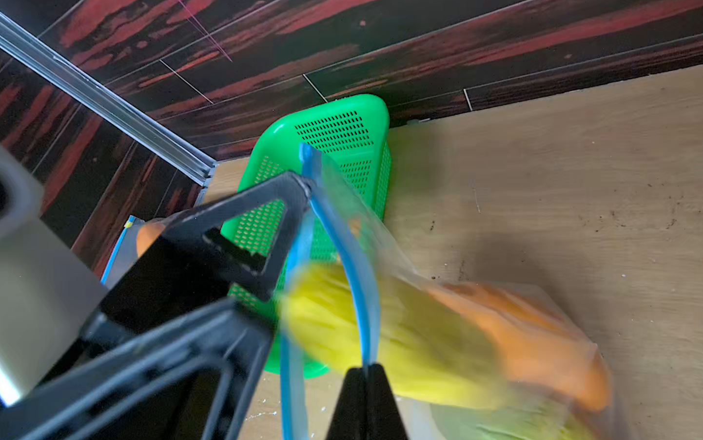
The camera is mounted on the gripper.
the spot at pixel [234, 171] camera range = 78.1 centimeters
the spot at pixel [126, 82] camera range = 62.8 centimeters
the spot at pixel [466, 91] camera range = 47.7 centimeters
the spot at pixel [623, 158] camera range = 36.8 centimeters
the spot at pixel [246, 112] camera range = 63.0 centimeters
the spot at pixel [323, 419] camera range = 42.1 centimeters
